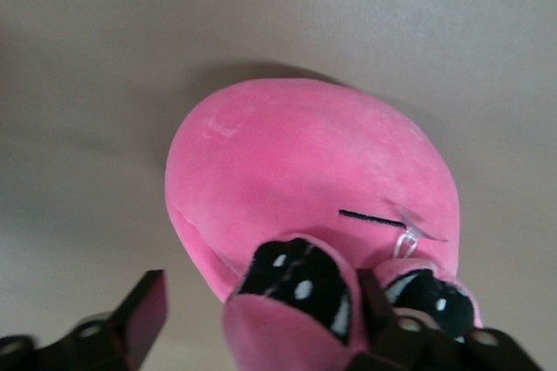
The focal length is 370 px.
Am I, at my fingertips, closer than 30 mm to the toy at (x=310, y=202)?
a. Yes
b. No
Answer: b
